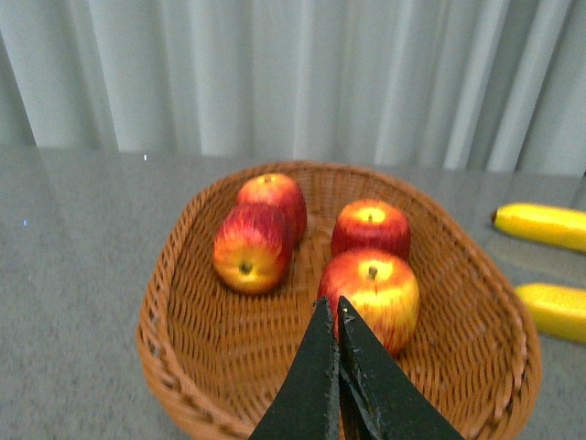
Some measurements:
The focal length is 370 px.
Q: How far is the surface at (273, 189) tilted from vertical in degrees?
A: 75°
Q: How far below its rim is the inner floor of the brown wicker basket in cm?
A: 6 cm
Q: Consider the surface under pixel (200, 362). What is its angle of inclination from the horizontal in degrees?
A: 62°
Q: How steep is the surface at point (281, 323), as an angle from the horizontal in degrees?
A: 3°
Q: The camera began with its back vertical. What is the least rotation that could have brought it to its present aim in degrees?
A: 29°
